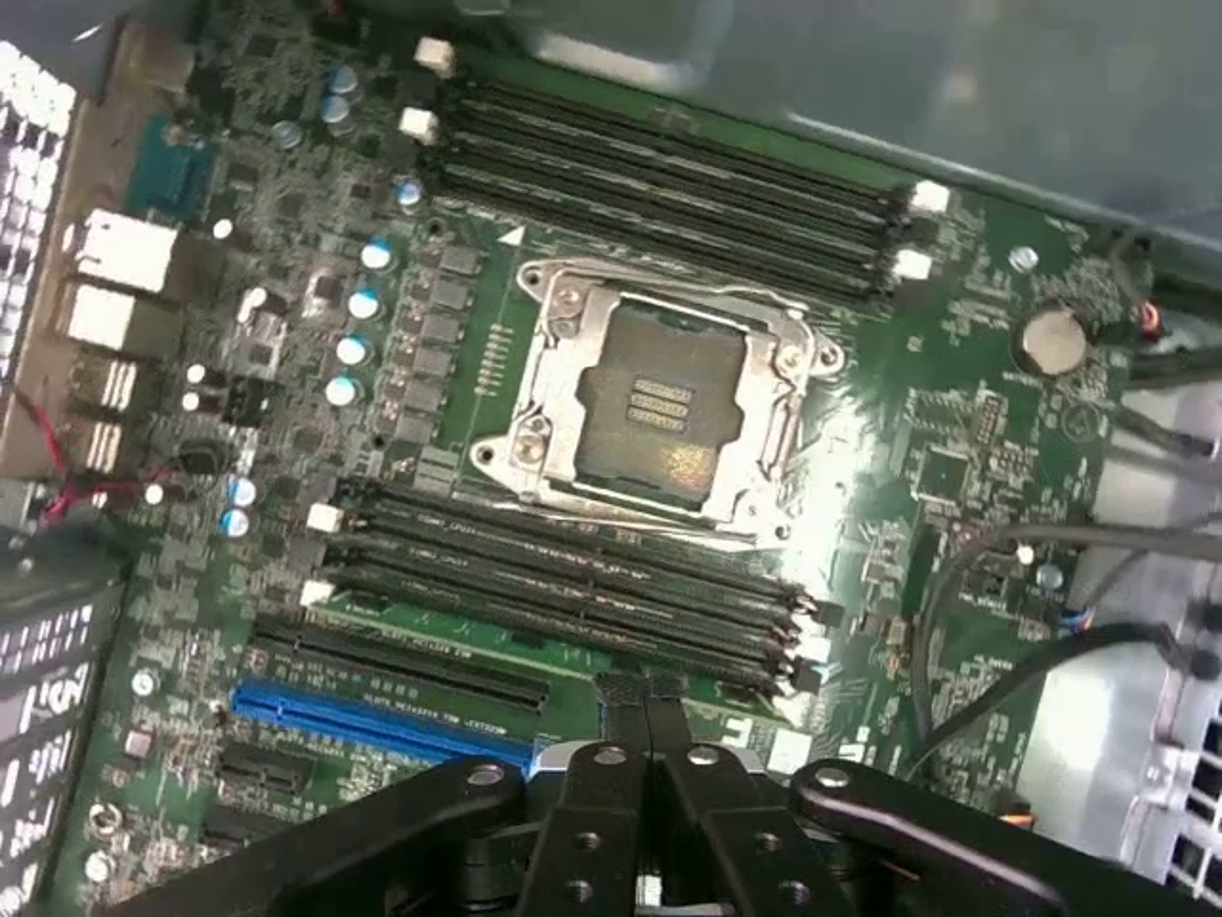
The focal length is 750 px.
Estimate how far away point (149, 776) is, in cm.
22.7
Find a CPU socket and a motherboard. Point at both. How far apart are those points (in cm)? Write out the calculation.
CPU socket: pixel (663, 386), depth: about 22.8 cm
Motherboard: pixel (569, 383), depth: about 22.1 cm
Offset in the image plane: about 2.8 cm
Depth offset = 22.8 - 22.1 = 0.7 cm
Total distance = sqrt(offset in the image plane^2 + depth offset^2) = sqrt(2.8^2 + 0.7^2) = 2.9 cm
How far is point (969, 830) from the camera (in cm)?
8.9
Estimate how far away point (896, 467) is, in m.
0.235
